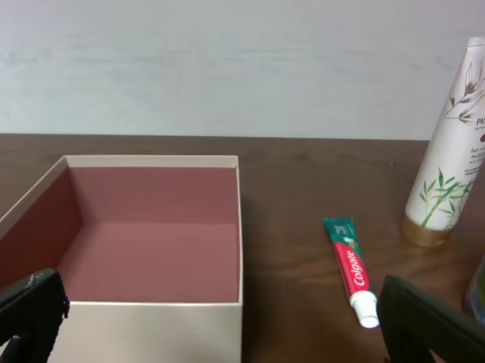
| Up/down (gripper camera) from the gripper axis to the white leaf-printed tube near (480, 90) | up |
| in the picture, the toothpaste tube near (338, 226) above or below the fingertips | above |
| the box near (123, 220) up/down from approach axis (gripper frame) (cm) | down 13.7 |
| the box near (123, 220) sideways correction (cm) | left 11.3 |
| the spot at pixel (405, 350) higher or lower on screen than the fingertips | lower |
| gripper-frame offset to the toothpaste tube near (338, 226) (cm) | right 13.8, down 13.2, forward 24.7 |
